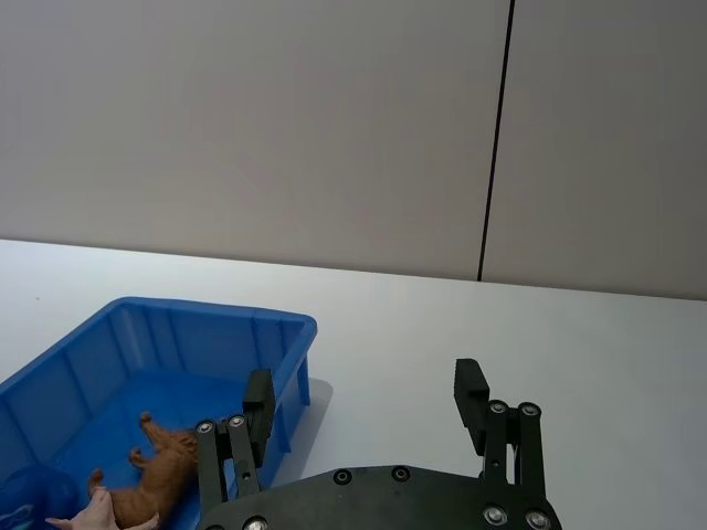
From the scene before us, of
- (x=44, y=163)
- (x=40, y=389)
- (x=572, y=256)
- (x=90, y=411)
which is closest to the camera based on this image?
(x=40, y=389)

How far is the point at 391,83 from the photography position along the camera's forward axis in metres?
0.45

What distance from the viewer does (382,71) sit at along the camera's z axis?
447 millimetres

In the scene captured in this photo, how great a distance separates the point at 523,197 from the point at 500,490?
41.3 centimetres

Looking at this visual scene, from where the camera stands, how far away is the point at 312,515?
0.347ft

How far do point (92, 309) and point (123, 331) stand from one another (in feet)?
0.50

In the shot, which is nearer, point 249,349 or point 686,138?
point 249,349

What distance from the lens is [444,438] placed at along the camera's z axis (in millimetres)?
320

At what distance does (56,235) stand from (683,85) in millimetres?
779

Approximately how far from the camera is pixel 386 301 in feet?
1.58

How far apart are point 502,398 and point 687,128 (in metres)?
0.31

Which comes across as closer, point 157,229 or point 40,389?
point 40,389

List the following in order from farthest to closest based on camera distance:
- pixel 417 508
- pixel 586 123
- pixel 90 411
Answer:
pixel 586 123, pixel 90 411, pixel 417 508

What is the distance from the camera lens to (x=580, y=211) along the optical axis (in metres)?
0.46

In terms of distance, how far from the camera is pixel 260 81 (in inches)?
18.78

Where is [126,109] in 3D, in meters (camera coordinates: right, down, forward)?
(-0.272, -0.188, 0.521)

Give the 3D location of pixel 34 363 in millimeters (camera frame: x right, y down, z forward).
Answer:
(-213, 66, 289)

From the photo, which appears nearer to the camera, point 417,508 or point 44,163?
point 417,508

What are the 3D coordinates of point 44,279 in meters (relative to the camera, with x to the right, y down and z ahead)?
(-0.381, 0.018, 0.535)

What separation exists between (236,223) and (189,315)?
0.781ft

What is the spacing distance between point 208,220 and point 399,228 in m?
0.25

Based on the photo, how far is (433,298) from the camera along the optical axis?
0.49m

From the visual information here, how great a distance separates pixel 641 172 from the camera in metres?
0.43
